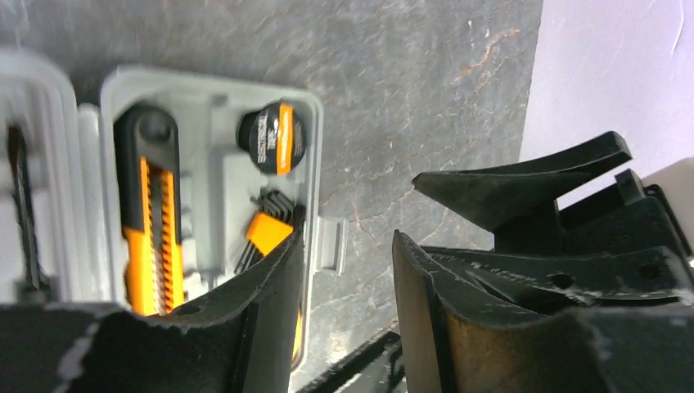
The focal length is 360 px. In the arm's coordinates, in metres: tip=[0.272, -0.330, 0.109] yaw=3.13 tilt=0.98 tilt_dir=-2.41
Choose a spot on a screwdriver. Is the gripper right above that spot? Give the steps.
Screwdriver: pixel (34, 288)
Spot straight below the gripper: (240, 202)
Error right in the image ≈ -0.094 m
Error up in the image ≈ -0.015 m
Image right, in the arm's axes = (cos(yaw), sin(yaw)) = (cos(3.13), sin(3.13)) = (-1.000, 0.012)
Image up, in the arm's axes = (-sin(yaw), cos(yaw)) = (-0.012, -1.000)
Move = error right * image right + error up * image up = -0.094 * (-1.000, 0.012) + (-0.015) * (-0.012, -1.000) = (0.094, 0.014) m
New position = tip + move = (0.272, -0.330) + (0.094, 0.014) = (0.366, -0.316) m
Length of the move = sqrt(0.094^2 + 0.014^2) = 0.095 m
Lined up (within 0.02 m)? 0.095 >= 0.02, so no
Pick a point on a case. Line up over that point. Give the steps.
Case: pixel (68, 131)
Spot straight below the gripper: (240, 202)
Error right in the image ≈ -0.074 m
Error up in the image ≈ 0.046 m
Image right, in the arm's axes = (cos(yaw), sin(yaw)) = (cos(3.13), sin(3.13)) = (-1.000, 0.012)
Image up, in the arm's axes = (-sin(yaw), cos(yaw)) = (-0.012, -1.000)
Move = error right * image right + error up * image up = -0.074 * (-1.000, 0.012) + 0.046 * (-0.012, -1.000) = (0.073, -0.047) m
New position = tip + move = (0.272, -0.330) + (0.073, -0.047) = (0.345, -0.377) m
Length of the move = sqrt(0.073^2 + (-0.047)^2) = 0.087 m
Lined up to begin with (within 0.02 m)? 0.087 >= 0.02, so no
